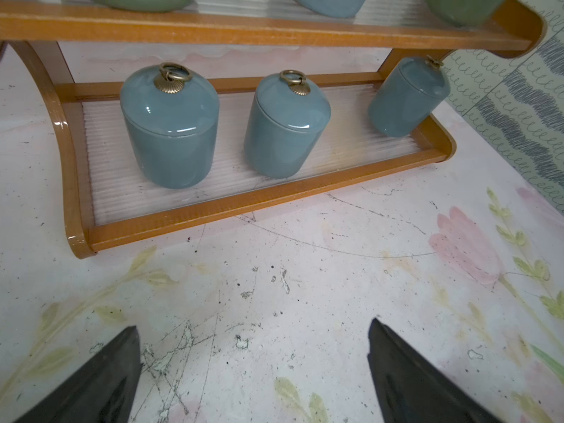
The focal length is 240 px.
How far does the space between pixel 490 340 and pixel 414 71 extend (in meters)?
0.308

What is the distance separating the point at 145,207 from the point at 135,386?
0.168 metres

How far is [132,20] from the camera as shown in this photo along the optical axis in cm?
10.4

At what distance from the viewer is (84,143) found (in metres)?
0.221

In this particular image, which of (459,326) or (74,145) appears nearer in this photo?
(74,145)

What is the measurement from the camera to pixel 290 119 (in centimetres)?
20.9

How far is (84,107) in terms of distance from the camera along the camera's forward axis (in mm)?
236

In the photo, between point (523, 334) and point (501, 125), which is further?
point (501, 125)

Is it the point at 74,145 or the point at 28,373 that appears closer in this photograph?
the point at 28,373

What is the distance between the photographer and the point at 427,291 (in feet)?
0.973

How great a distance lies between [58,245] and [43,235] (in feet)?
0.052

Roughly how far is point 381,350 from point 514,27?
0.393m

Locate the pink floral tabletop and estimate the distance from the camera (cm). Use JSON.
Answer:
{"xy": [288, 278], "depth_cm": 24.6}

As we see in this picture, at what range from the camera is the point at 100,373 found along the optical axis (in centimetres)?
6.7

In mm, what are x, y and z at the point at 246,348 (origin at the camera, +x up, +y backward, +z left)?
(-110, -206, 32)

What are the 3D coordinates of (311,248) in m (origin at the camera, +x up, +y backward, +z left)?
(-0.038, -0.270, -0.030)

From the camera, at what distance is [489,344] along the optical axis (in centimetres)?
29.1

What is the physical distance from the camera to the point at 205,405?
179 millimetres
